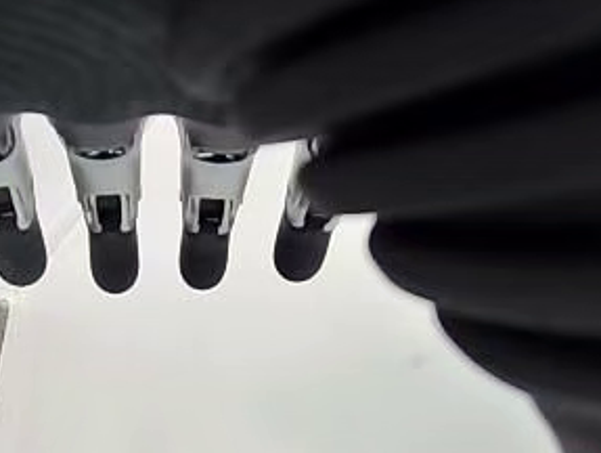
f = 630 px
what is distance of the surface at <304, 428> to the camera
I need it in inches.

11.1 inches.

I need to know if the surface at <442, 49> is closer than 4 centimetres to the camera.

No.

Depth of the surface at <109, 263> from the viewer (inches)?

6.3 inches.

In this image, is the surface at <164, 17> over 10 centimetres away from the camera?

No.

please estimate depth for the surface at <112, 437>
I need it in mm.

421 millimetres.

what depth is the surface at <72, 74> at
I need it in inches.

3.1 inches.

